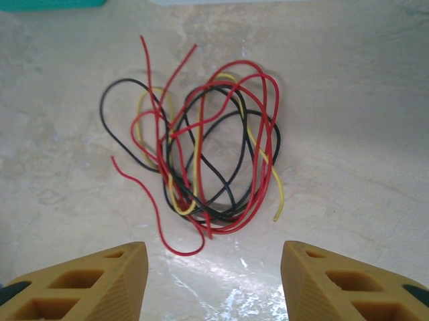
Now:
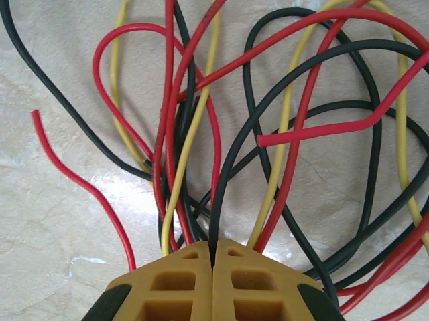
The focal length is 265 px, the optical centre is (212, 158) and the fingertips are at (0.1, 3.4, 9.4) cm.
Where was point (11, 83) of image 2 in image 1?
[103, 147]
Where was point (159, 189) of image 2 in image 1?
[163, 176]
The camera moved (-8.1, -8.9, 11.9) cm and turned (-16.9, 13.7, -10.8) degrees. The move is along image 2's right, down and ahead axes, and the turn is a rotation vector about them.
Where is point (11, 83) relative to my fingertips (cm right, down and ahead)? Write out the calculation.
In image 1: (103, 147)
Lens distortion: small
With the camera's turn undone = (103, 147) rotated by (16.9, -13.7, 10.8) degrees = (20, 25)
Parallax in y = 25 - 83 = -58 px
Pixels from centre = 25 - 158 = -133 px
Depth = (focal length × move down - pixels from centre × move ahead) / parallax = (265 × (-8.9) - (-133) × 11.9) / (-58) = (-2358.5 - (-1582.7)) / (-58) = -775.8 / (-58) = 13.4 cm
Right of the camera ≈ -10.3 cm
Down from the camera ≈ -3.9 cm
Offset = (right, down, depth) - fingertips = (-10.3, -3.9, 13.4) - (0.1, 3.4, 9.4) = (-10.4, -7.3, 4.0) cm
Would closing now pinch that exact spot? no
